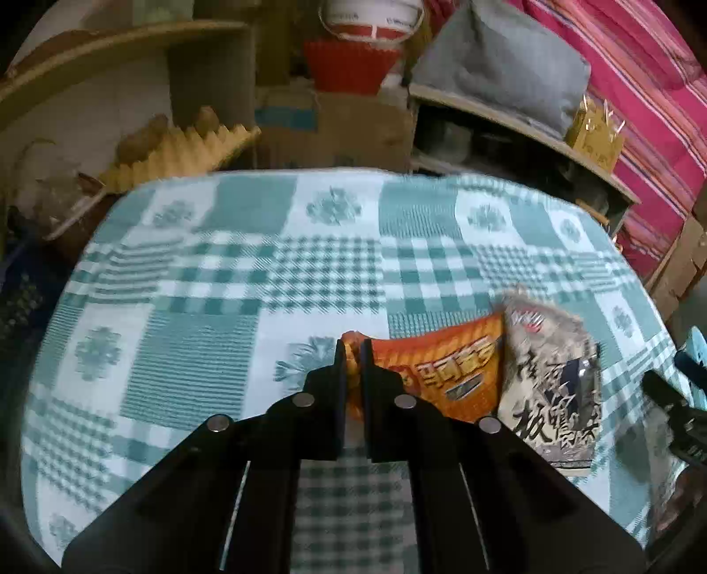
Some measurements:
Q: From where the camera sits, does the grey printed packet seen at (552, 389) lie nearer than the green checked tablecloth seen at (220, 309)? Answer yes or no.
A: Yes.
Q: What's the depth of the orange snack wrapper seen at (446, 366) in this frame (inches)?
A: 5 inches.
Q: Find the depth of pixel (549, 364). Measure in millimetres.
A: 121 millimetres.
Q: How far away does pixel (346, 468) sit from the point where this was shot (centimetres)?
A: 11 centimetres.
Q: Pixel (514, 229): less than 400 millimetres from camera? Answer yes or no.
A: Yes.
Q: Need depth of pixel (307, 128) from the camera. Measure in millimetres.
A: 524 millimetres.
